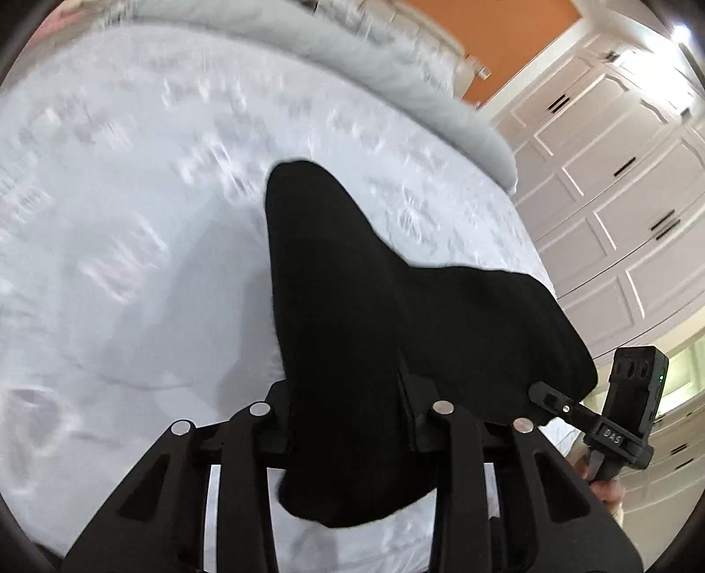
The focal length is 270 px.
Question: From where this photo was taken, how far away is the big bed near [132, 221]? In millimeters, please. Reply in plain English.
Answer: From the viewpoint of this photo, the big bed near [132, 221] is 176 millimeters away.

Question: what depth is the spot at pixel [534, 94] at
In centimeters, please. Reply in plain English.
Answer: The estimated depth of the spot at pixel [534, 94] from the camera is 142.9 centimeters.

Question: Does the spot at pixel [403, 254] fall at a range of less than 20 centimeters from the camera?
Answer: No.

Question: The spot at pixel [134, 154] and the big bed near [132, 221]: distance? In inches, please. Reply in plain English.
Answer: The distance separating the spot at pixel [134, 154] and the big bed near [132, 221] is roughly 3.9 inches.

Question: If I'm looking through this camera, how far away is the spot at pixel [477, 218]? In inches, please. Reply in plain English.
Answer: The estimated depth of the spot at pixel [477, 218] from the camera is 23.2 inches.

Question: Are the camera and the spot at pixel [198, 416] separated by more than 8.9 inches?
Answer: No.

